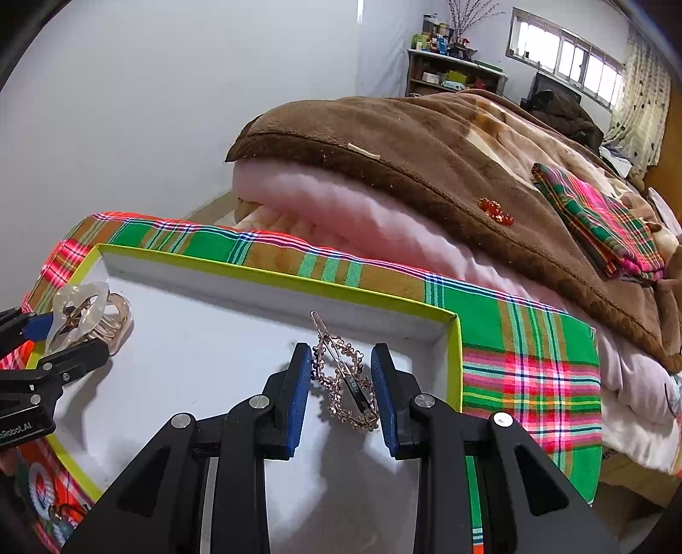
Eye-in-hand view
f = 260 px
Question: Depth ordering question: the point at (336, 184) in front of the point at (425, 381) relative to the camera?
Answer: No.

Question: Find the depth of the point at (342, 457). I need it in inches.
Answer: Around 4.1 inches.

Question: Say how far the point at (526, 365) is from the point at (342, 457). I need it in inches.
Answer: Around 4.9 inches.

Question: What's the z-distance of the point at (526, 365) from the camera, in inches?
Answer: Around 5.2 inches.

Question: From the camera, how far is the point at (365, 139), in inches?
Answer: Around 11.1 inches.

